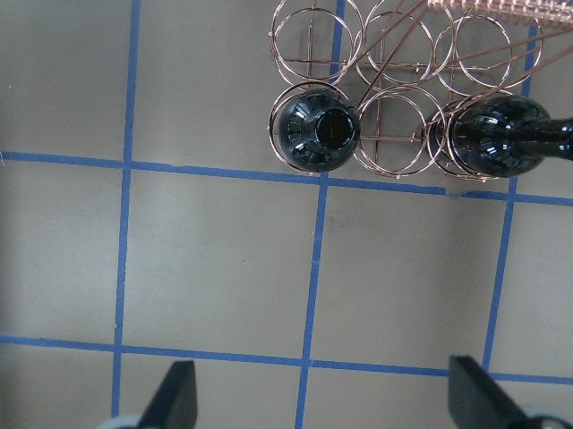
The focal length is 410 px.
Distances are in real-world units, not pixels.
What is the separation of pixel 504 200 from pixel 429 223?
0.325ft

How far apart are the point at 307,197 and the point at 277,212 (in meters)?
0.042

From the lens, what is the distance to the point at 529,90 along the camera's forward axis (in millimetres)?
506

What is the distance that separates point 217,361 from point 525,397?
1.357 ft

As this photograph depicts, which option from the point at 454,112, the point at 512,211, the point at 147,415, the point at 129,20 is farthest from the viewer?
the point at 512,211

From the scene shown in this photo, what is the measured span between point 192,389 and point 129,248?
0.418 m

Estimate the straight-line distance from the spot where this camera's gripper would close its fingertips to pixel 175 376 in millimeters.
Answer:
57

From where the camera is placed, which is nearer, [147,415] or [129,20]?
[147,415]

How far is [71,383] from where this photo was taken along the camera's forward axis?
0.541 meters

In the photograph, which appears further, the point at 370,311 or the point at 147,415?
the point at 370,311

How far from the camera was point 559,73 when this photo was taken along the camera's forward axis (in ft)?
1.656

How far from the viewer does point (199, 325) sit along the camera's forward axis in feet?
1.753

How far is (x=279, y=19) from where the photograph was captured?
0.493m

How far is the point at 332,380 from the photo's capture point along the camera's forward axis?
0.545 m

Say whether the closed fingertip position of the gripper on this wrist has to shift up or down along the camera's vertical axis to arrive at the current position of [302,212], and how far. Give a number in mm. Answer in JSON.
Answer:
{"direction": "up", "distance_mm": 59}

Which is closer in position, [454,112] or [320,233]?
[454,112]

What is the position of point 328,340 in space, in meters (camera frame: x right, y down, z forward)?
(0.047, 0.169, 0.538)

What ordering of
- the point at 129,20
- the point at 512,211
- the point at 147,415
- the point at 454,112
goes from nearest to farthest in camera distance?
1. the point at 147,415
2. the point at 454,112
3. the point at 129,20
4. the point at 512,211

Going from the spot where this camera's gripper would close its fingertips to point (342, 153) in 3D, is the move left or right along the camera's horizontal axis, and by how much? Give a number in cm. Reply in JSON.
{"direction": "right", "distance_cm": 3.1}

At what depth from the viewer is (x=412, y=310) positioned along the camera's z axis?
1.756 ft

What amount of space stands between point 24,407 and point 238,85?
50.8 cm

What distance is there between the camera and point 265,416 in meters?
0.549

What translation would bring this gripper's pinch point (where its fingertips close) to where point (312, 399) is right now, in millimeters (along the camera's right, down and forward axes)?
(17, 190, 388)

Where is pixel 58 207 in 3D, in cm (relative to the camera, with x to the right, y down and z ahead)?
(-29.1, -0.5, 51.5)

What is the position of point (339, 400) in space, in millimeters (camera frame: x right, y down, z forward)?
(63, 251, 548)

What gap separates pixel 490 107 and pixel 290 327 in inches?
13.63

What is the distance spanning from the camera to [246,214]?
51.9 centimetres
